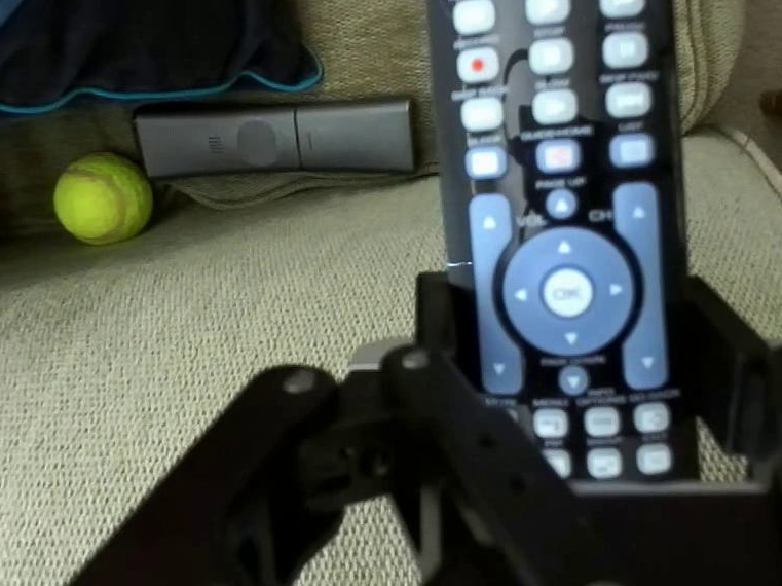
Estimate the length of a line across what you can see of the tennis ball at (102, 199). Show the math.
True span ≈ 6.4 cm
Opposite edges: (58, 221), (146, 178)
Span in pixels = √((146 - 58)² + (221 - 178)²) = 98 px
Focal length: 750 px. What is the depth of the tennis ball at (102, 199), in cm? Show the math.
Depth = focal length × true span / span in pixels = 750 × 6.4 / 98 = 49.0 cm
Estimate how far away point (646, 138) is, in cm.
14.8
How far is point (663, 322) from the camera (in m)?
0.152
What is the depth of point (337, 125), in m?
0.501
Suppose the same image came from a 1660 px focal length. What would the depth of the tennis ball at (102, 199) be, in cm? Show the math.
Depth = focal length × true span / span in pixels = 1660 × 6.4 / 98 = 108.4 cm
